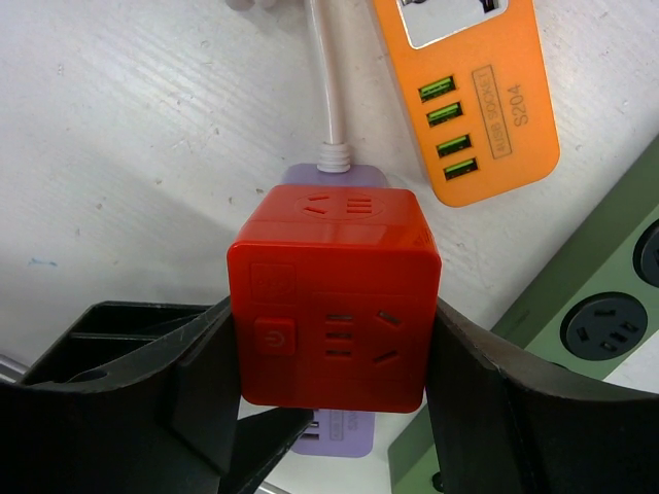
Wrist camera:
1. Give me the range from the camera to pixel 166,110. Report lengths in cm. Number only.
18.1
2. Give me the range from the camera to pixel 520,327. Report lengths in cm. Number only.
20.0
3. Give me the range from the camera to pixel 424,301. Report lengths in cm. Number only.
11.2
4. Give me the range from the camera to pixel 207,471. Report lengths in cm. Number only.
9.8
5. Give me the range from the camera to pixel 488,465. Report lengths in cm. Number only.
8.3
6. Give me the range from the camera to pixel 131,306. Report lengths in cm. Number only.
17.9
7. From where this photo was taken, how far away is pixel 130,163? Report lengths in cm. Number only.
19.3
